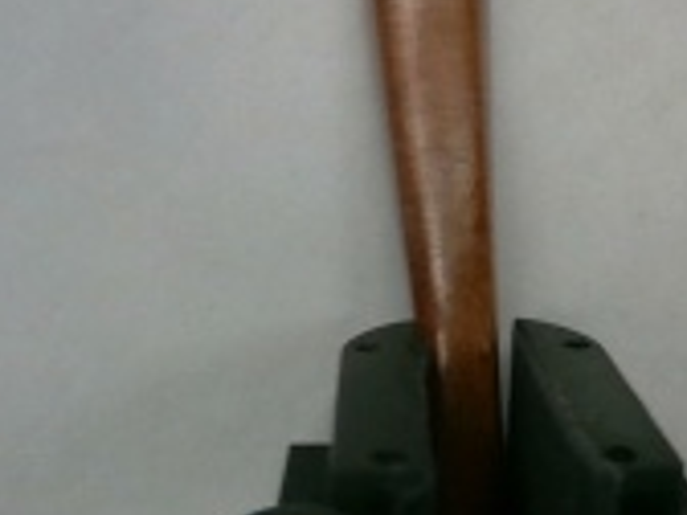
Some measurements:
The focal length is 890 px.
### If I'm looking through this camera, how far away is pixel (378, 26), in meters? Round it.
0.11

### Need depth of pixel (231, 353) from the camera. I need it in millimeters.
109

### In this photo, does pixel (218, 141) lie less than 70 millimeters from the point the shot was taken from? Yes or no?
no

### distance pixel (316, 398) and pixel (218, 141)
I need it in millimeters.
34

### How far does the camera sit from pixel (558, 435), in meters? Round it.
0.08

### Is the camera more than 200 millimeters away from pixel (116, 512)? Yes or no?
no

